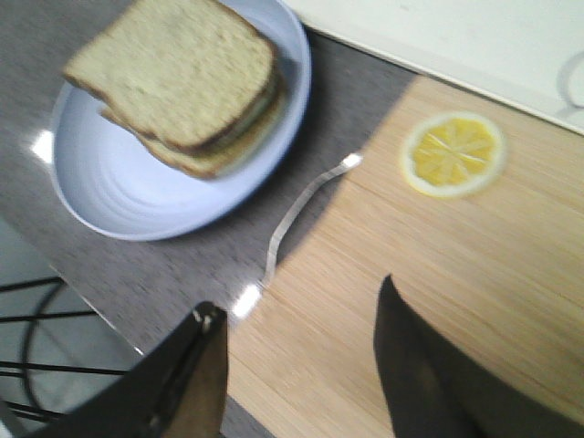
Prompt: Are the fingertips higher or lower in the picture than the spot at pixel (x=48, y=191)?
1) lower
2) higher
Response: 1

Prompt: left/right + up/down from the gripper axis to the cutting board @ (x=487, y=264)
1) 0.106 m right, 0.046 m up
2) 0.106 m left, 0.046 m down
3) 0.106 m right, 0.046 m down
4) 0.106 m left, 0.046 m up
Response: 3

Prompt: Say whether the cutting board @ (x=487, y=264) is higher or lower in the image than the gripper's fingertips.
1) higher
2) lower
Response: 1

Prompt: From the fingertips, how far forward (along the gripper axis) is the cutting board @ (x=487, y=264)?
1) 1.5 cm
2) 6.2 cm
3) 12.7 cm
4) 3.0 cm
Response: 3

